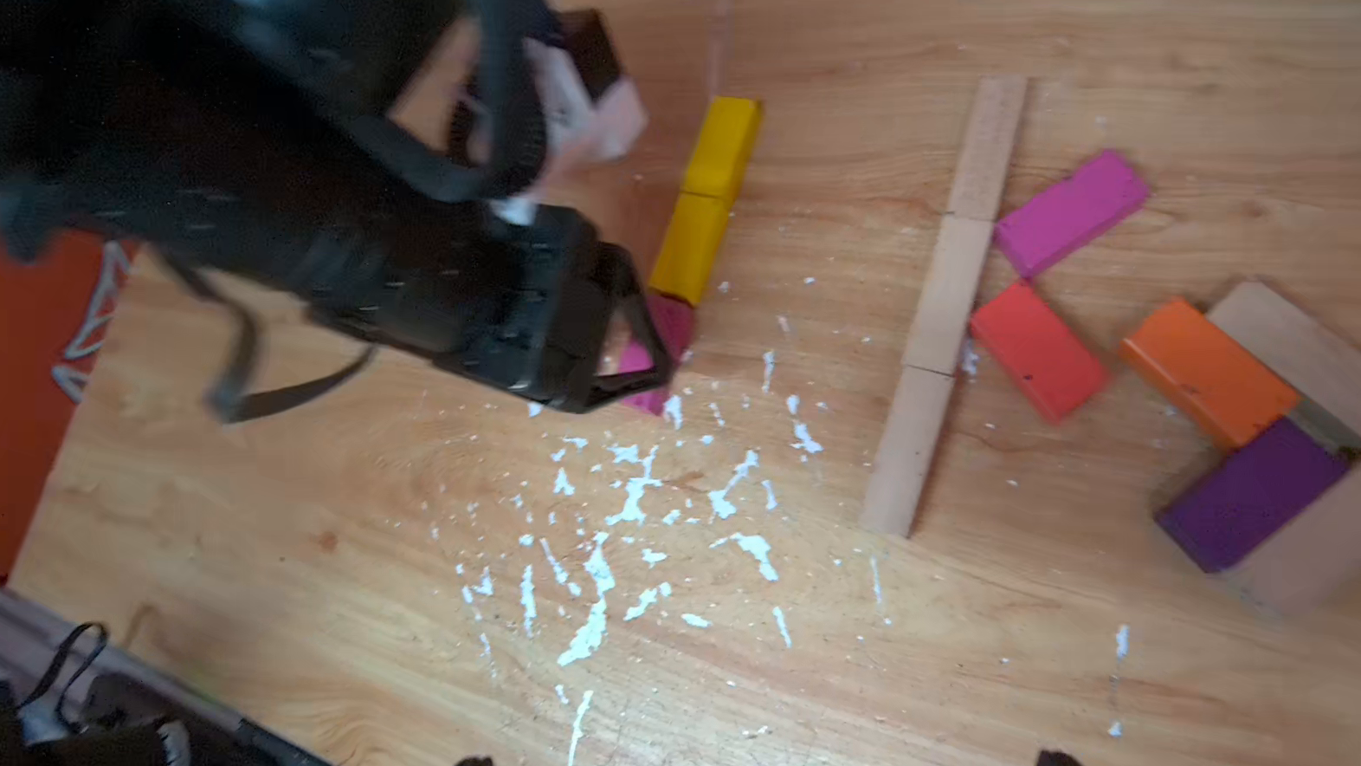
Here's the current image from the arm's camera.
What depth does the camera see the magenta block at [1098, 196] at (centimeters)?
27.4 centimeters
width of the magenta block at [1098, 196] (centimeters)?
3.1 centimeters
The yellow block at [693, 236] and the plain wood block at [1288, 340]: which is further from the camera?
the yellow block
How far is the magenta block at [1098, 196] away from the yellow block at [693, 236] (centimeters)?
20.9 centimeters
